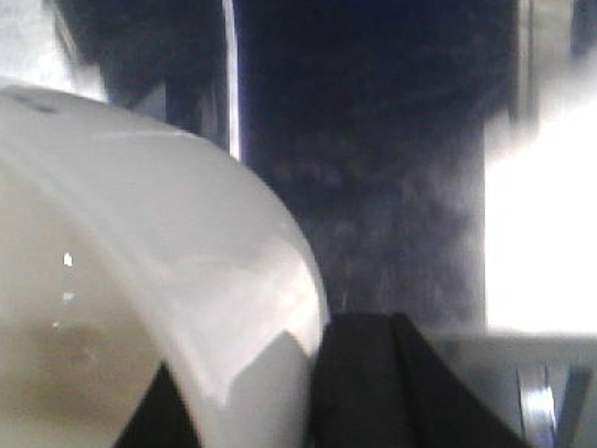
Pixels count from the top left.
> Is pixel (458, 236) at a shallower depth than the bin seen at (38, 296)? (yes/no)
No
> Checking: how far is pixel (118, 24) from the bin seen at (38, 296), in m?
That's roughly 0.496 m.
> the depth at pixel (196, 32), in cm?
It's 59.9 cm away.
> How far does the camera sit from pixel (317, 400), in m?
0.100 m or so.
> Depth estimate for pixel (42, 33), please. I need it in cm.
Depth: 61.7 cm.
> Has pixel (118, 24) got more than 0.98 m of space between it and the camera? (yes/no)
No
